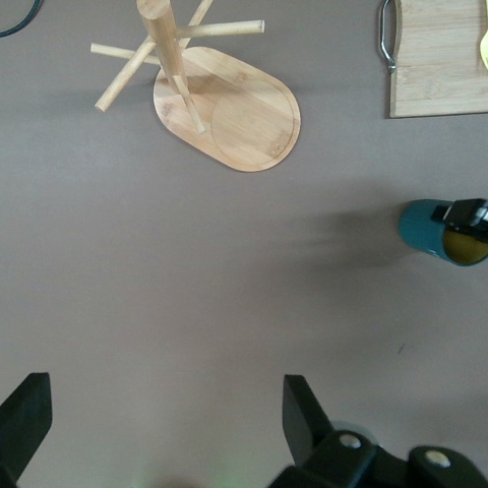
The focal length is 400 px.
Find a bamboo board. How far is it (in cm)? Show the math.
Location: (247, 111)
Edge pixels: (205, 152), (248, 65)
Apparent size = √((248 − 205)² + (152 − 65)²) = 97 px
Real size ≈ 13.3 cm
Depth = focal length × real size / apparent size = 400 × 13.3 / 97 = 54.8 cm
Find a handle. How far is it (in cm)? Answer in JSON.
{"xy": [389, 60], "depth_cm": 54.8}
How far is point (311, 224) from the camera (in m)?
0.600
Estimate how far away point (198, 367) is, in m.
0.649
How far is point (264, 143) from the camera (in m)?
0.571
